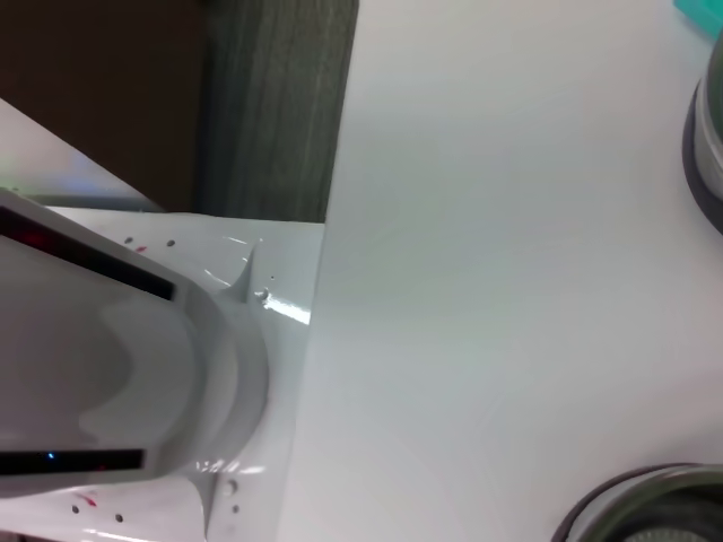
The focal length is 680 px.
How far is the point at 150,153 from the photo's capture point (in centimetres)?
93.7

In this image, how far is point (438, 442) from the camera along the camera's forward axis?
21.8cm

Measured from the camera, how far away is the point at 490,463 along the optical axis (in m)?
0.212

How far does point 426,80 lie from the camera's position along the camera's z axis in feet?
0.812

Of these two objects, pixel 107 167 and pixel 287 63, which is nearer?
pixel 107 167

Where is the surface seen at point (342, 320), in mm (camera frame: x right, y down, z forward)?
(-9, 16, 234)

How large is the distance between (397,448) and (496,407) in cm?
3.5

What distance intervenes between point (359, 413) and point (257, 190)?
3.025 ft

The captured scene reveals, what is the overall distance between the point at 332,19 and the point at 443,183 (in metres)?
0.997

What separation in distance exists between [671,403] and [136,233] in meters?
0.666

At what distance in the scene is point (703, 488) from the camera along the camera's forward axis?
0.178 m

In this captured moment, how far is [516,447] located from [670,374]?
5.1 centimetres

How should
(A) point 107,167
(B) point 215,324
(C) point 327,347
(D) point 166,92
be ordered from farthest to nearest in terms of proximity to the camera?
(D) point 166,92
(A) point 107,167
(B) point 215,324
(C) point 327,347

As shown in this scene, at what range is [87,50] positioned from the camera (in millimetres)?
808

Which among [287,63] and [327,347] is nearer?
[327,347]

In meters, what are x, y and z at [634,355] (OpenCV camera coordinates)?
(0.081, 0.025, 0.209)

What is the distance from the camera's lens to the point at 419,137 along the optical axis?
0.798 feet

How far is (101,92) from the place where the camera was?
827 millimetres

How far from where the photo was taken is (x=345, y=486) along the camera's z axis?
0.222m

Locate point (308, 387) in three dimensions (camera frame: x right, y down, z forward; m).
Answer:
(-0.020, 0.039, 0.232)

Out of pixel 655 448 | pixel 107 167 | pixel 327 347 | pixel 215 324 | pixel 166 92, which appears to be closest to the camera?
pixel 655 448

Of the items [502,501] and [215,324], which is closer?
[502,501]

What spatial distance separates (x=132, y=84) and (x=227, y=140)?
0.251 metres
